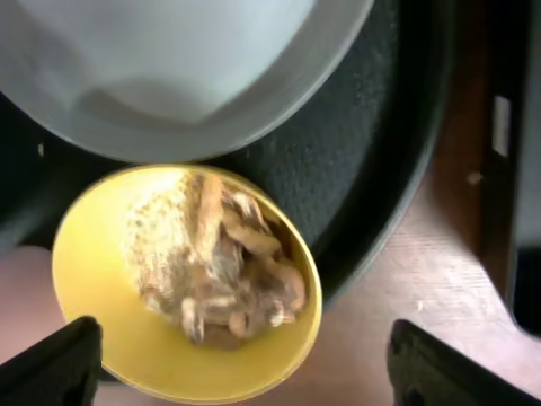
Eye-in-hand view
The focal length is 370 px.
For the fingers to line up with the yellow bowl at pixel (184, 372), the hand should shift 28 mm left.
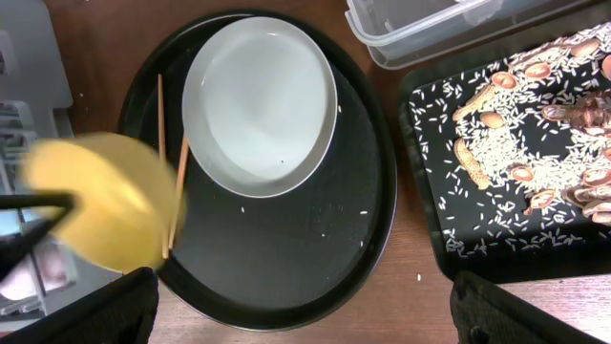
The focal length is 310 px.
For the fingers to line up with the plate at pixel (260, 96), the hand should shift 49 mm left.
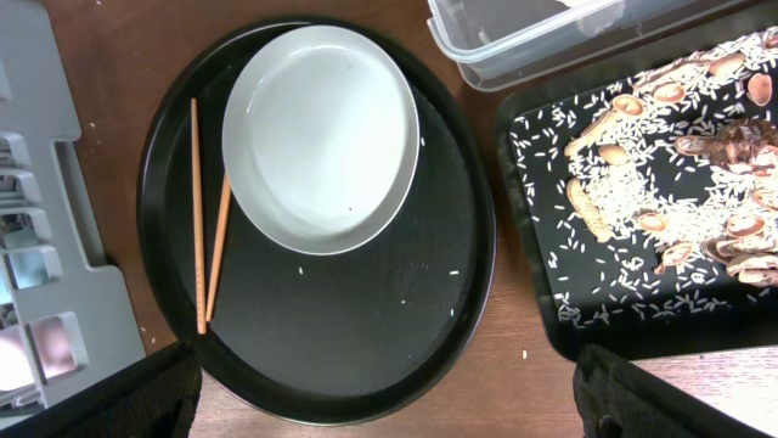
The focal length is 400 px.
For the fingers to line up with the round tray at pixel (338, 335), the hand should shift 45 mm left.
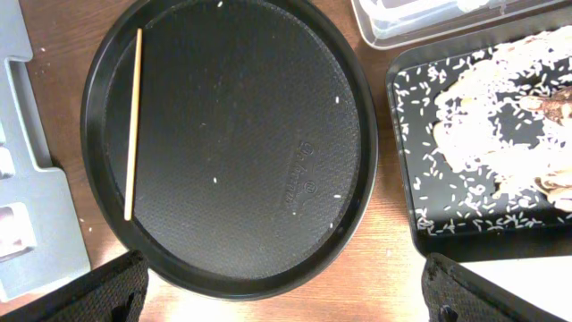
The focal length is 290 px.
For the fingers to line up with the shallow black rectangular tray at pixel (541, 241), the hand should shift 220 mm right.
